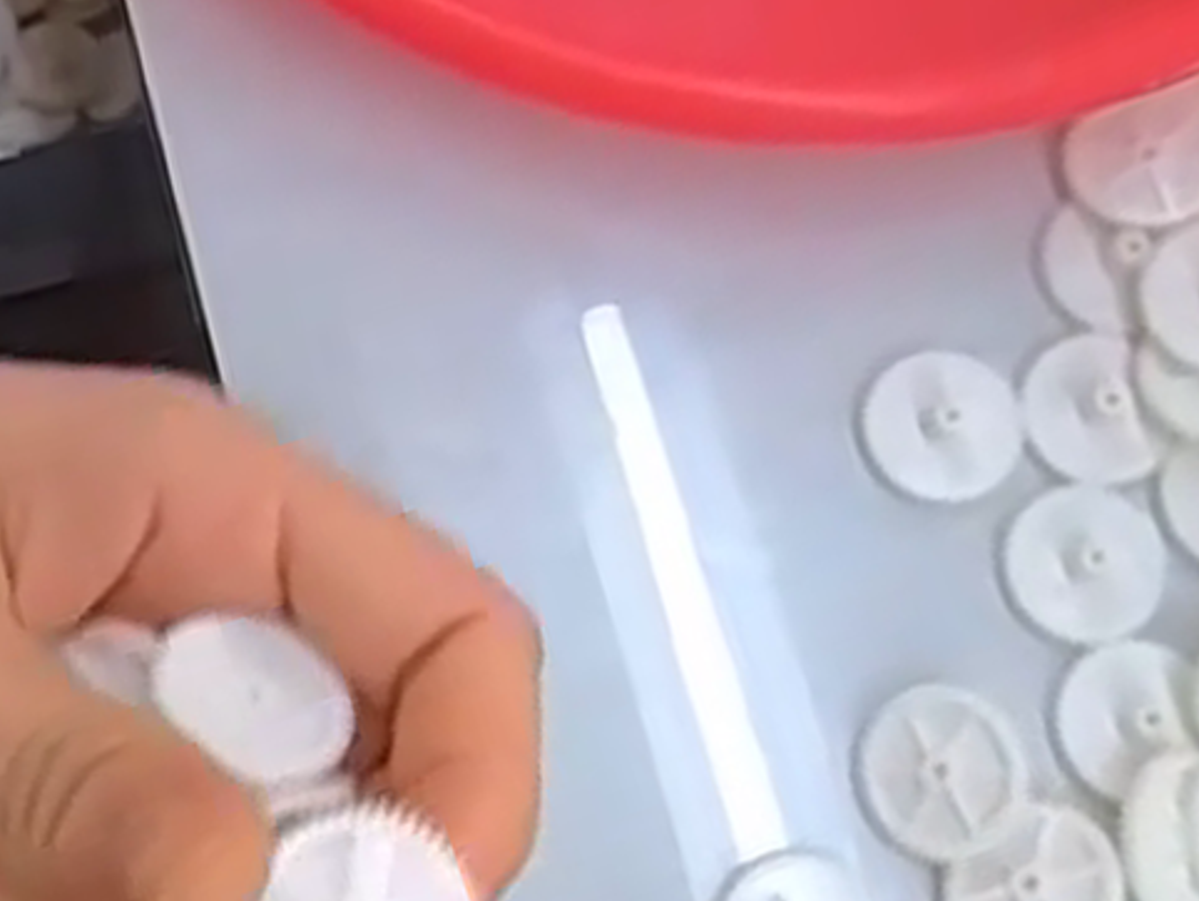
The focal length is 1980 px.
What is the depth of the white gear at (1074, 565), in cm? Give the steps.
Opposite edges: (1001, 564), (1167, 564)
Physical span: about 2.2 cm
Apparent span = 1167 - 1001 = 166 px
Depth = focal length * physical span / apparent span = 1980 * 2.2 / 166 = 26.2 cm
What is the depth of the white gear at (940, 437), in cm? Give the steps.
Opposite edges: (857, 428), (1023, 428)
Physical span: about 2.3 cm
Apparent span = 1023 - 857 = 166 px
Depth = focal length * physical span / apparent span = 1980 * 2.3 / 166 = 27.4 cm
